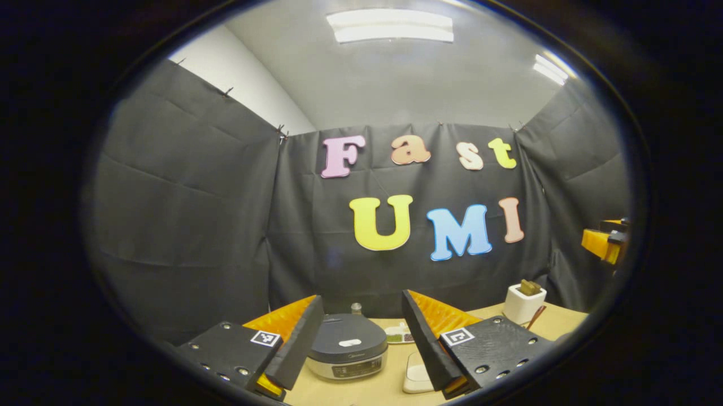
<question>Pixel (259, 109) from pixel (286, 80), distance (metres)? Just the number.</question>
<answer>0.949</answer>
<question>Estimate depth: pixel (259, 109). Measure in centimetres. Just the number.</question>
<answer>147.2</answer>
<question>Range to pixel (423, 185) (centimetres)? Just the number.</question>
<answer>97.1</answer>
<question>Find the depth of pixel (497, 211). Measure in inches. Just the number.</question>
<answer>32.8</answer>
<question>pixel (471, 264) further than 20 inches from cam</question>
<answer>yes</answer>
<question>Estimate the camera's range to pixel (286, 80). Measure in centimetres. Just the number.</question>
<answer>184.5</answer>
